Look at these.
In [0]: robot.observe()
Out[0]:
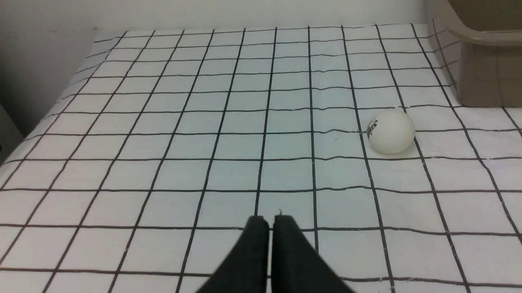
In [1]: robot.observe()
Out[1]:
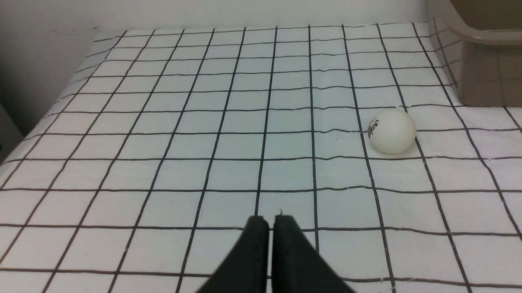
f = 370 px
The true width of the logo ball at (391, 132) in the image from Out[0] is 40 mm.
